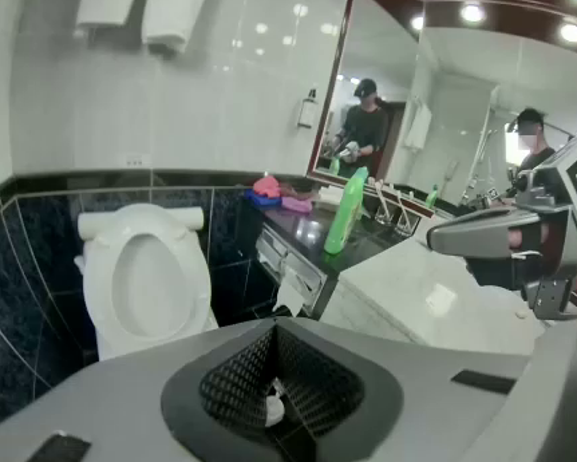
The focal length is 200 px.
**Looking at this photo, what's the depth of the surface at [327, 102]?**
844 millimeters

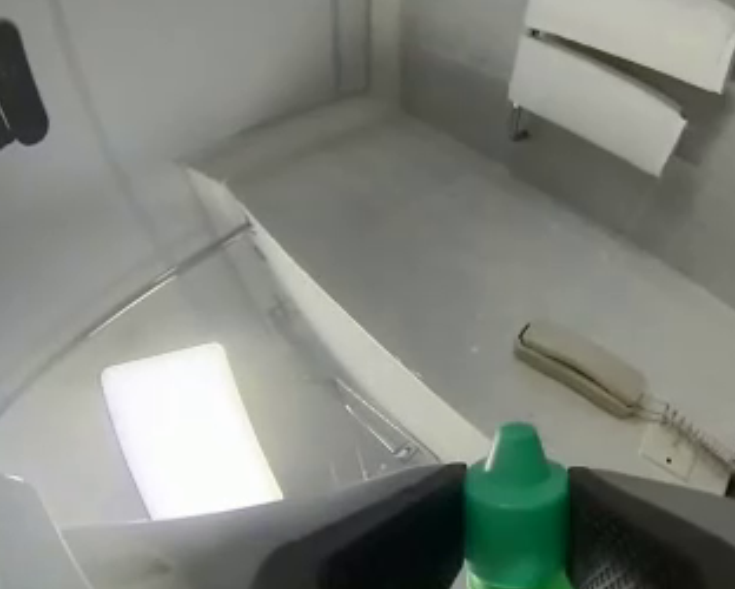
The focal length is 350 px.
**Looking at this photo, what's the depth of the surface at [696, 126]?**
409 millimeters

